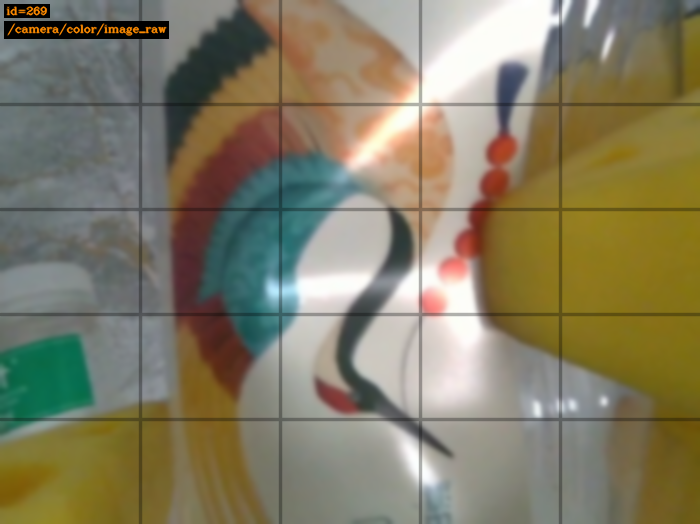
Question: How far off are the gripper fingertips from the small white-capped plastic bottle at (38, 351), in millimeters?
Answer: 155 millimeters

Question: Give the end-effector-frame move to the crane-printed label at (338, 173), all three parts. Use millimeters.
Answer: 7 millimeters to the left / 48 millimeters up / 4 millimeters back

